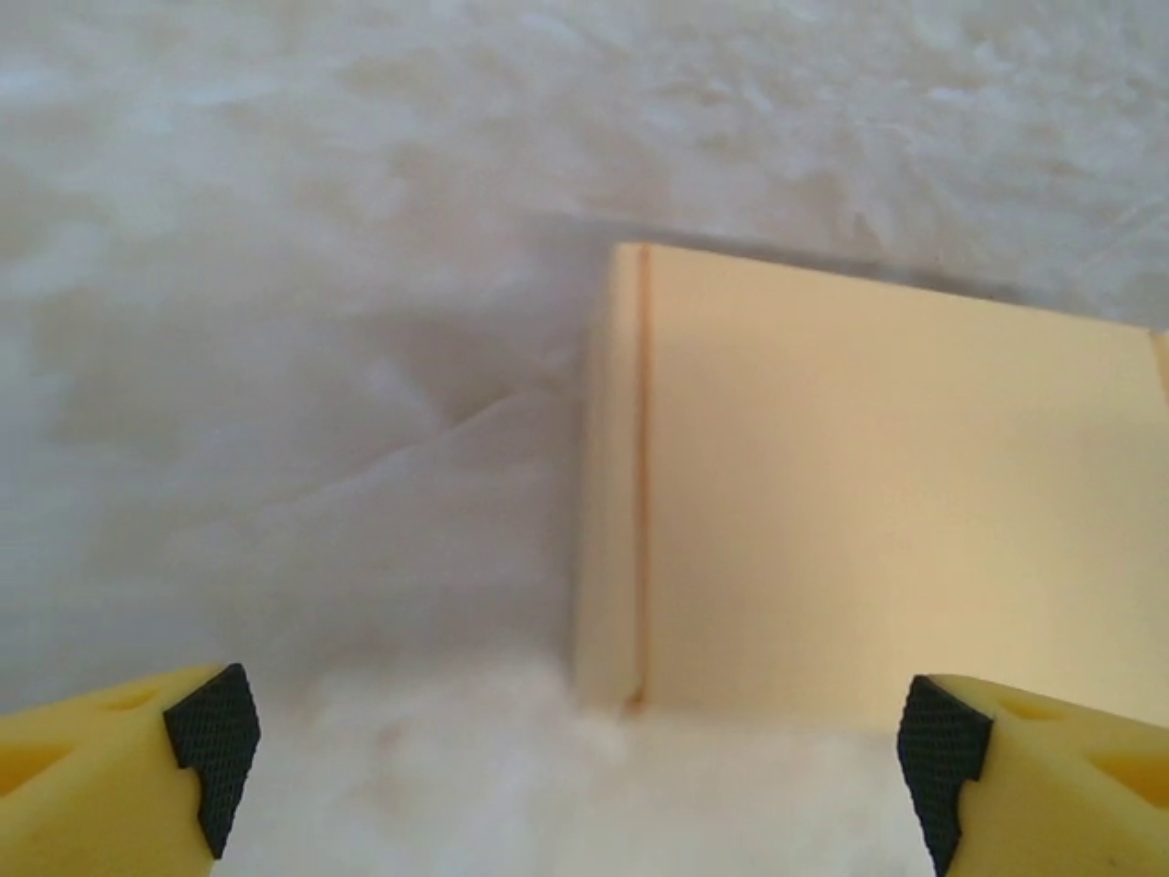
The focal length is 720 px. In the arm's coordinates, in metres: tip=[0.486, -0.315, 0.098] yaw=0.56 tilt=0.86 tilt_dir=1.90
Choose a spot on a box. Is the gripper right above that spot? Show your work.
Box: at (877, 510)
Spot straight below the gripper: (489, 714)
Gap right in the picture ~ 0.075 m
Gap up in the picture ~ 0.040 m
Picture right, in the arm's axes = (cos(yaw), sin(yaw)) = (cos(0.56), sin(0.56)) = (0.847, 0.531)
Picture up, in the arm's axes = (-sin(yaw), cos(yaw)) = (-0.531, 0.847)
Move = gap right * picture right + gap up * picture up = 0.075 * (0.847, 0.531) + 0.040 * (-0.531, 0.847) = (0.042, 0.074) m
New position = tip + move = (0.486, -0.315) + (0.042, 0.074) = (0.528, -0.241) m
Length of the move = sqrt(0.042**2 + 0.074**2) = 0.085 m
Lined up (within 0.02 m)? 0.085 >= 0.02, so no
